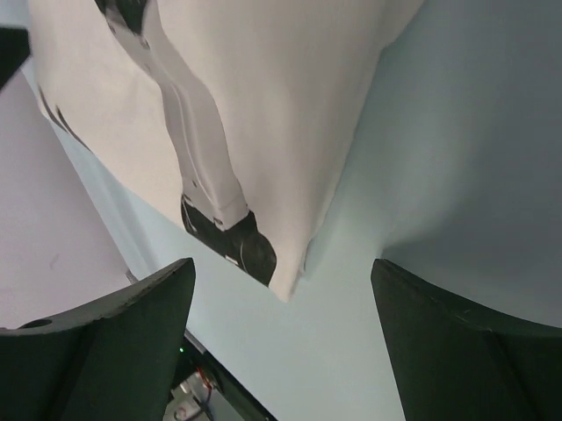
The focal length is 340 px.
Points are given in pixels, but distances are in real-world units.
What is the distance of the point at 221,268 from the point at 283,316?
0.270 ft

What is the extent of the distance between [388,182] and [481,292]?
2.35 inches

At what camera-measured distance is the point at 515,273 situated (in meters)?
0.122

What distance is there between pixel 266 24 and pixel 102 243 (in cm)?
81.4

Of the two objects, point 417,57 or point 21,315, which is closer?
point 417,57

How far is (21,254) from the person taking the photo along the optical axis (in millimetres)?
693

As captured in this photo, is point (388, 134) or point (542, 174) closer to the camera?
point (542, 174)

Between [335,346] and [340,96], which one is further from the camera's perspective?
[335,346]

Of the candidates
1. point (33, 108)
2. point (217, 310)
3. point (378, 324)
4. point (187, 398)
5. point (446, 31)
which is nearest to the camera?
point (446, 31)

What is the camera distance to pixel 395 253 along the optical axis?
158 millimetres

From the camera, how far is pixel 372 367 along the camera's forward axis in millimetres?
219

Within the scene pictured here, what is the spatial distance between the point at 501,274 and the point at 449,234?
0.024 metres

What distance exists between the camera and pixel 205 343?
0.546m

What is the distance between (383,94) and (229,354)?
43.3 cm

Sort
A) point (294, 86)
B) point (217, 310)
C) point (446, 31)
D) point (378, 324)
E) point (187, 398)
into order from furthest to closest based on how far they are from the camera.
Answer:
1. point (187, 398)
2. point (217, 310)
3. point (378, 324)
4. point (294, 86)
5. point (446, 31)

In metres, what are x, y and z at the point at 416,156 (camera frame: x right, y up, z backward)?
(0.053, 0.024, -0.128)

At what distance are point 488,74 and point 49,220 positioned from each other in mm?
831

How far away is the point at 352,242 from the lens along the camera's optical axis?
0.175 metres

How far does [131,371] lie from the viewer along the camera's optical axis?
0.295 ft

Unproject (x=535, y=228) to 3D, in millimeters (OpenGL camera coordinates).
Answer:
(87, -3, -110)

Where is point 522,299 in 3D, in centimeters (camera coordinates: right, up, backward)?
(9.4, -3.1, -12.5)

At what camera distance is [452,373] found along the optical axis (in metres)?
0.081

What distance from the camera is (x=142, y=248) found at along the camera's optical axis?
0.545 metres
